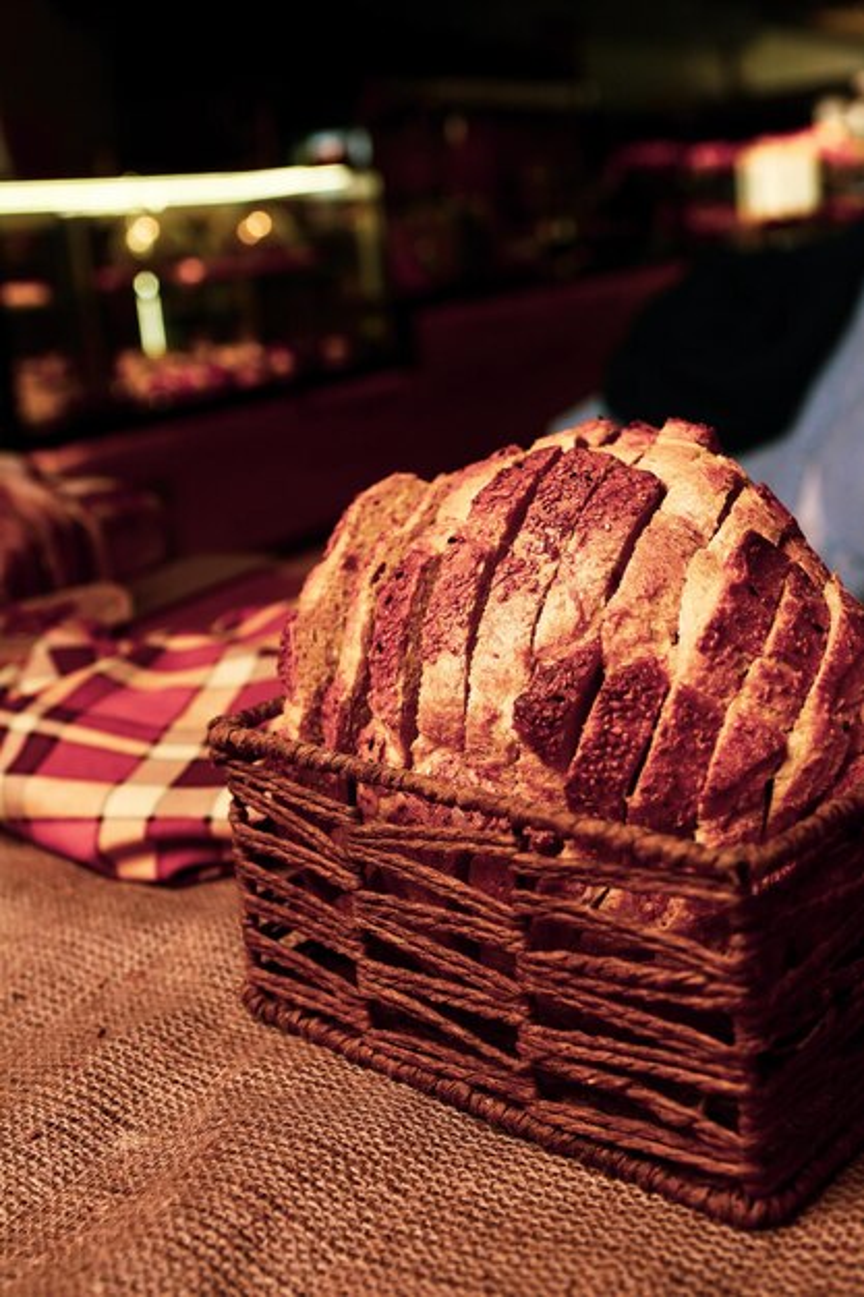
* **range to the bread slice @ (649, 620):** 58.8 cm
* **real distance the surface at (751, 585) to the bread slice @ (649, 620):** 3.1 cm
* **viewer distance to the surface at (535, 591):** 59.5 cm
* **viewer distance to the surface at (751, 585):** 58.6 cm
